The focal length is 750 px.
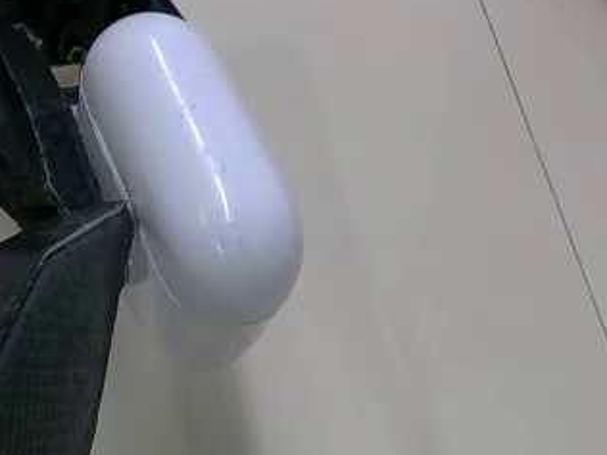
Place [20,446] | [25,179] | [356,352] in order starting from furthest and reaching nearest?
1. [356,352]
2. [25,179]
3. [20,446]

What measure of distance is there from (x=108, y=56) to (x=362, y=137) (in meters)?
0.207

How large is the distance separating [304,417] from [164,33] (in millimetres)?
158

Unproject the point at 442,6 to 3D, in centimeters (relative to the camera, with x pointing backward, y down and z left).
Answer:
(-39.2, -12.0, -7.5)

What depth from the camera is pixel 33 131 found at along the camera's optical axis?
122mm

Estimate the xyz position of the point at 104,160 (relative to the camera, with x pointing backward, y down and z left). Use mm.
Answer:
(-124, -11, 32)

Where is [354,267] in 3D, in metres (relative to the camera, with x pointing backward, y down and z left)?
(-0.290, 0.015, -0.020)

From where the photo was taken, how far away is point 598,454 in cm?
28.3

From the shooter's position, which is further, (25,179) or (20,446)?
(25,179)

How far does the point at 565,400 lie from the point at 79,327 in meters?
0.247

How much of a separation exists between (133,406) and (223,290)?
0.144 meters

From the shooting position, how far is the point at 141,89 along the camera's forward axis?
0.122 metres

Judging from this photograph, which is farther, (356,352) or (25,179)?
(356,352)

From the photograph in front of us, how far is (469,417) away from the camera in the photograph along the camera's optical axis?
0.274 metres

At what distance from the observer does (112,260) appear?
95 mm

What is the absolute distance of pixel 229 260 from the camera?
0.107 meters

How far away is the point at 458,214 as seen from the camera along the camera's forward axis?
32.1 cm

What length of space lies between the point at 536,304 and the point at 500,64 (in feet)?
0.453

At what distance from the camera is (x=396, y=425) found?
26.3 cm

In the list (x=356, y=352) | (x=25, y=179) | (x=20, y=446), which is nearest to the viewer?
(x=20, y=446)

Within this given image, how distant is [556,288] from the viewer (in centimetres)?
31.7

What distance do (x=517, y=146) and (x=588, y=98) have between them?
69 mm
